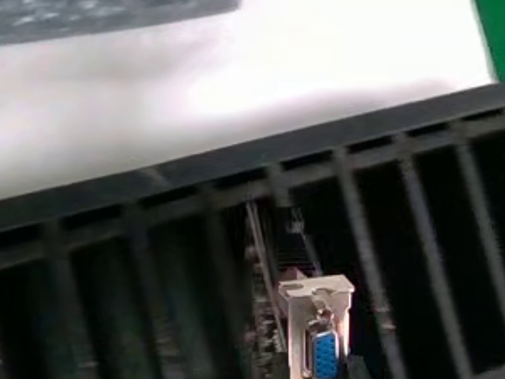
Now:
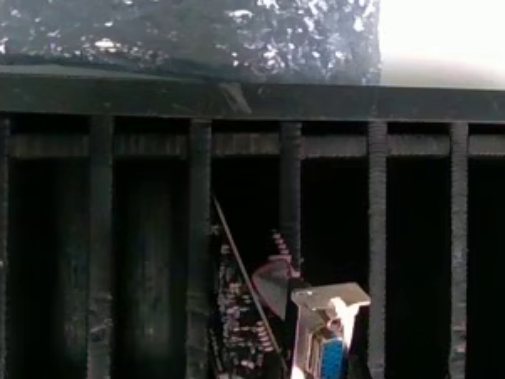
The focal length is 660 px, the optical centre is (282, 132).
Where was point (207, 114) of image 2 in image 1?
[132, 196]
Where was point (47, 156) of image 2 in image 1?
[13, 265]
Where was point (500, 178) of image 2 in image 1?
[384, 181]
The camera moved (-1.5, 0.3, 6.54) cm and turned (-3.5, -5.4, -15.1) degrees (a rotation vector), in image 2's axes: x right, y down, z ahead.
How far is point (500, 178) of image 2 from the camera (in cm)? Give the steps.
Same point in image 1: (384, 181)
Lens distortion: small
Corrected for the turn = (384, 181) rotated by (3.5, 5.4, 15.1) degrees = (436, 175)
Parallax in x = 436 − 500 = -64 px
Pixels from centre = 436 − 282 = 154 px
Depth = (focal length × move right − pixels from centre × move ahead) / parallax = (660 × (-1.5) − 154 × 6.54) / (-64) = (-990 − 1007.16) / (-64) = -1997.16 / (-64) = 31.2 cm
